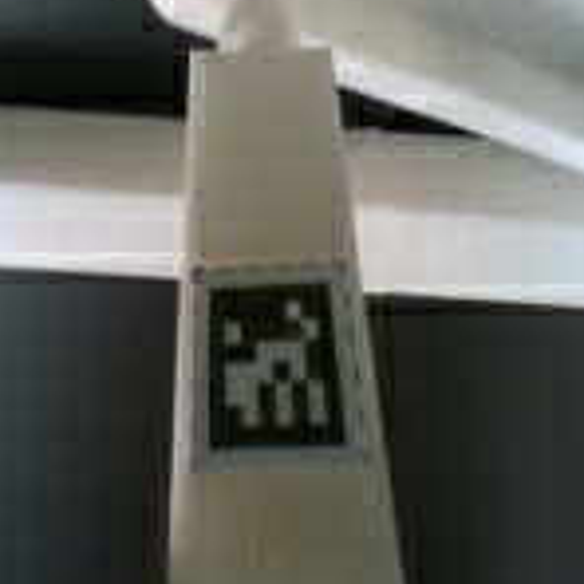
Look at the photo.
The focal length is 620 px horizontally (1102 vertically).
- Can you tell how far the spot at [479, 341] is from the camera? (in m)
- 0.278 meters
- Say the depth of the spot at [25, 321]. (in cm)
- 26.6 centimeters
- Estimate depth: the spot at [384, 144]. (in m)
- 0.235 meters
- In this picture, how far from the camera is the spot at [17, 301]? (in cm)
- 26.2 centimeters
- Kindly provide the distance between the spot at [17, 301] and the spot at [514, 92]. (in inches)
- 7.9 inches
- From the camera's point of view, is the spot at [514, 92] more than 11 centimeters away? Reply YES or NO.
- YES
